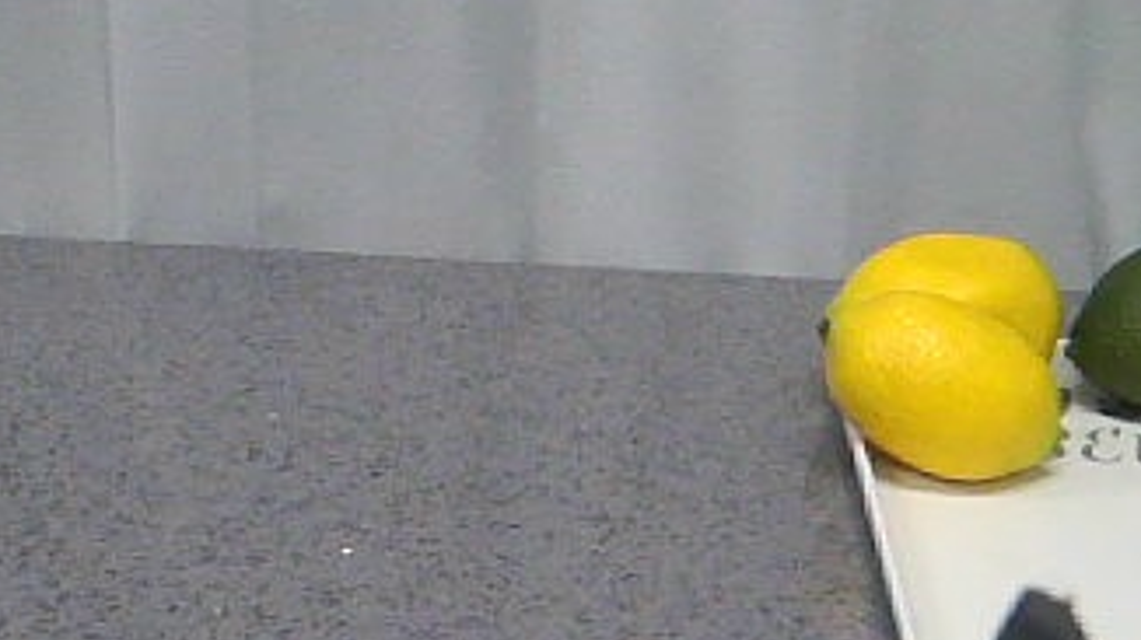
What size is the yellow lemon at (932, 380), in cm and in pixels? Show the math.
Actual span ≈ 8.1 cm
Opposite edges: (828, 329), (1054, 441)
Span in the image = √((1054 − 828)² + (441 − 329)²) = 252 px
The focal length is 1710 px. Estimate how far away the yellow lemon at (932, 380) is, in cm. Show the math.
Distance = focal length × actual span ÷ span in the image = 1710 × 8.1 ÷ 252 = 55.0 cm
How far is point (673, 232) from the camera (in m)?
0.76
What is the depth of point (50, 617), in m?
0.48
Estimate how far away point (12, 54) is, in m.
0.73
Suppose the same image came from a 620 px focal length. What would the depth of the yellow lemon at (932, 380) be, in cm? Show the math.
Distance = focal length × actual span ÷ span in the image = 620 × 8.1 ÷ 252 = 19.9 cm
